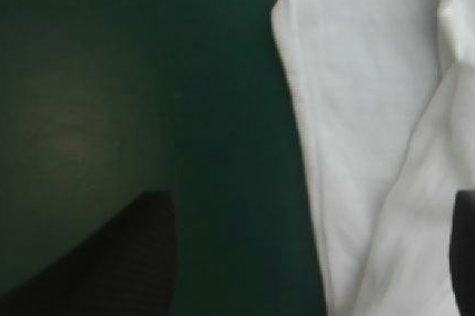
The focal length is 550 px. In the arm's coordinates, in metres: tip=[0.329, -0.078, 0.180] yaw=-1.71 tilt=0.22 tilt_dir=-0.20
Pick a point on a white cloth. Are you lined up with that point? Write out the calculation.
White cloth: pixel (474, 33)
Where the gripper would land: (312, 131)
Error right in the image: about 0.058 m
Error up in the image: about 0.037 m
Image right, in the arm's axes = (cos(yaw), sin(yaw)) = (cos(-1.71), sin(-1.71)) = (-0.139, -0.990)
Image up, in the arm's axes = (-sin(yaw), cos(yaw)) = (0.990, -0.139)
Move = error right * image right + error up * image up = 0.058 * (-0.139, -0.990) + 0.037 * (0.990, -0.139) = (0.029, -0.063) m
New position = tip + move = (0.329, -0.078) + (0.029, -0.063) = (0.358, -0.141) m
Length of the move = sqrt(0.029^2 + (-0.063)^2) = 0.069 m
Lined up (within 0.02 m)? 0.069 >= 0.02, so no
